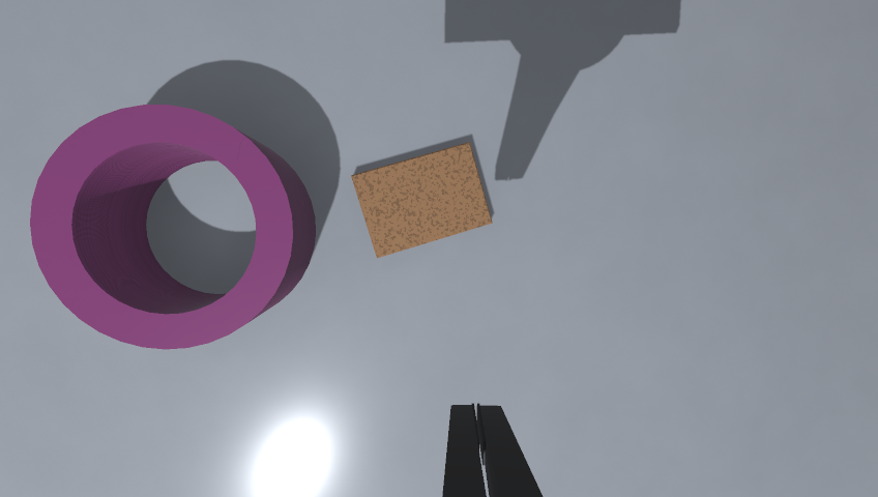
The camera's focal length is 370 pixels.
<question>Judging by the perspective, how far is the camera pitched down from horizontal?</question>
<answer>About 83°.</answer>
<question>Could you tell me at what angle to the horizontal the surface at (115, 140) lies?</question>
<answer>About 0°.</answer>
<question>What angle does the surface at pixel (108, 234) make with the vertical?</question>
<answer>About 0°.</answer>
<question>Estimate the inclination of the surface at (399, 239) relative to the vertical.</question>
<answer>About 90°.</answer>
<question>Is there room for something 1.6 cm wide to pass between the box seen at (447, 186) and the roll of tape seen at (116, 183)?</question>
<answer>Yes.</answer>
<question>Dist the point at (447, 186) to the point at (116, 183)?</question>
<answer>About 16.3 cm.</answer>
